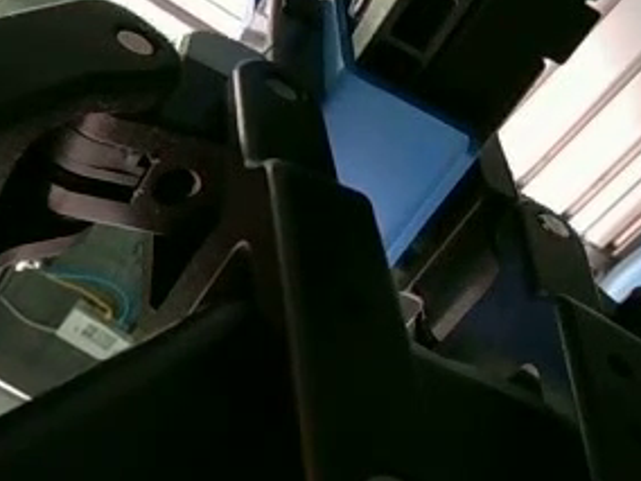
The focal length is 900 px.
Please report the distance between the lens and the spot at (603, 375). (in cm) 10.0 centimetres
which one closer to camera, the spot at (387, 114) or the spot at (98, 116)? The spot at (98, 116)
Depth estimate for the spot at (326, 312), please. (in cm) 8.4 centimetres
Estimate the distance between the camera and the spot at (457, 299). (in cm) 13.2 centimetres
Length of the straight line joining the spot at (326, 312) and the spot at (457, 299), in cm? 5.1 centimetres
